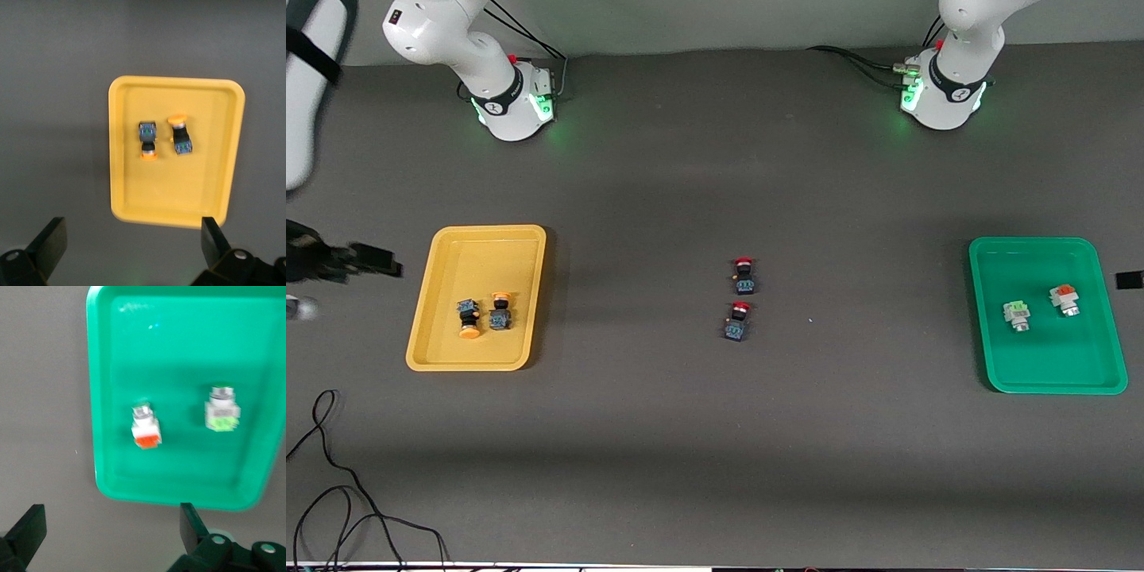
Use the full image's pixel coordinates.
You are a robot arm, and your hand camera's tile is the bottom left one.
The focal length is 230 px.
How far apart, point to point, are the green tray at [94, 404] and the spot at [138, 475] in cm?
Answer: Close to 15.4cm.
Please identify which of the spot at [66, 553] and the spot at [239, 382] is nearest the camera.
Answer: The closer one is the spot at [239, 382].
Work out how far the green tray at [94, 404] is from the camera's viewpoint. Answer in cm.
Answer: Around 32.1cm.
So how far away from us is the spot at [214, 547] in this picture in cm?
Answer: The camera is 10.1cm from the spot at [214, 547].
